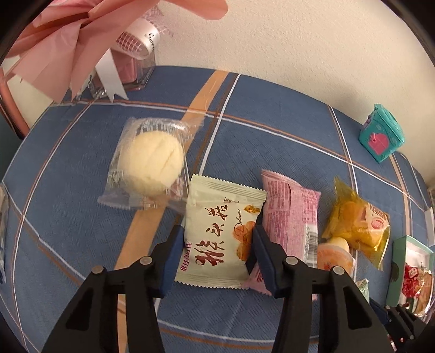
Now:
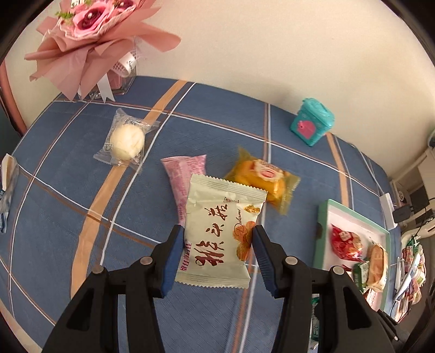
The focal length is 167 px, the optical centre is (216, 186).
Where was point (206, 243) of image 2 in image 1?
moved
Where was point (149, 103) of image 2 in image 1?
[181, 101]
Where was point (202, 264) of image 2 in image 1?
moved
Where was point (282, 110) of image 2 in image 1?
[346, 116]
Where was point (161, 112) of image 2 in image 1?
[204, 113]
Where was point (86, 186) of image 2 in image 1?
[92, 251]
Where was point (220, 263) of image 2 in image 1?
moved
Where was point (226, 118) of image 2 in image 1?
[298, 127]
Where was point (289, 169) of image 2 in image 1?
[373, 201]
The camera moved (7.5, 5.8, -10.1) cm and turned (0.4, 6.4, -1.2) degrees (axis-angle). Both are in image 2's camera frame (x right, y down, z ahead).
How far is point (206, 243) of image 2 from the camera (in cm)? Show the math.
Same point in image 1: it moved, so can't triangulate
Depth ≈ 11.4 cm
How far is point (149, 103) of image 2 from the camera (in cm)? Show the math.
Same point in image 1: (181, 101)
Lens distortion: too large to triangulate
Depth ≈ 30.6 cm
